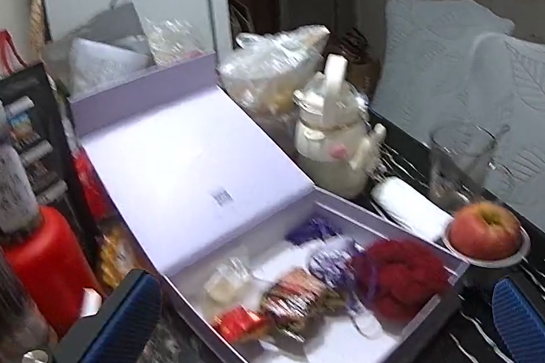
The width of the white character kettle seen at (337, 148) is 107 mm.
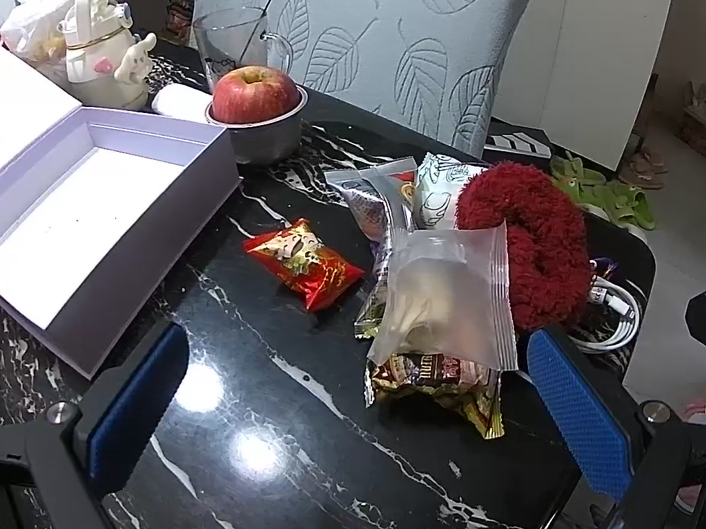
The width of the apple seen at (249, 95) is 78 mm.
